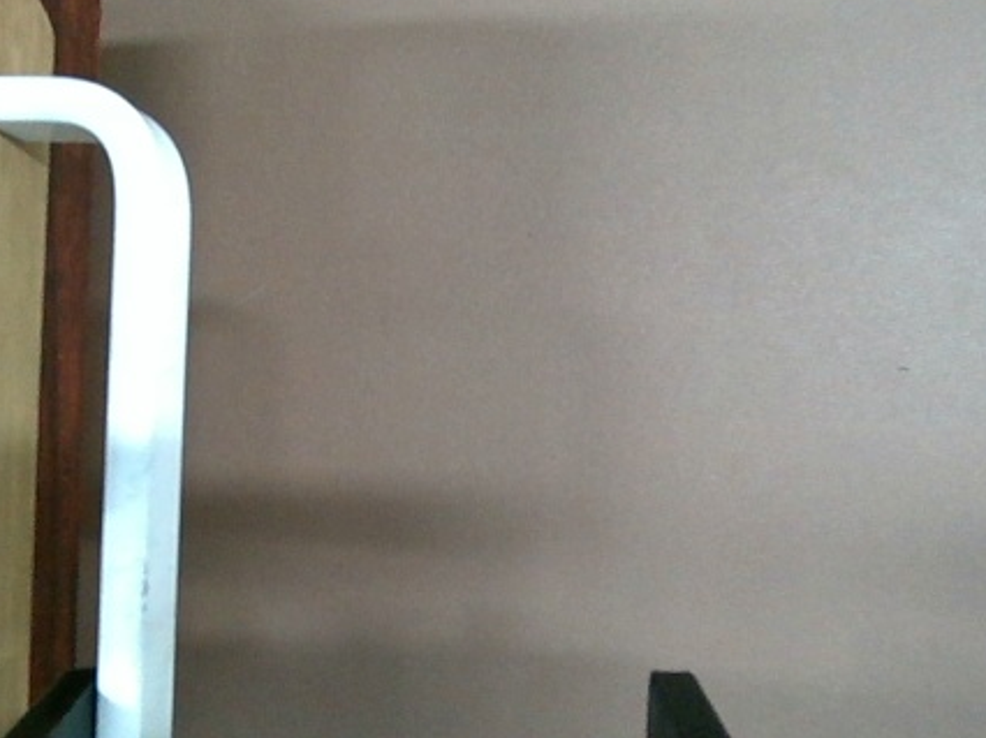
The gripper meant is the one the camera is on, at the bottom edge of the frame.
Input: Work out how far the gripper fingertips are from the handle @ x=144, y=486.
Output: 6.6 centimetres from the fingertips.
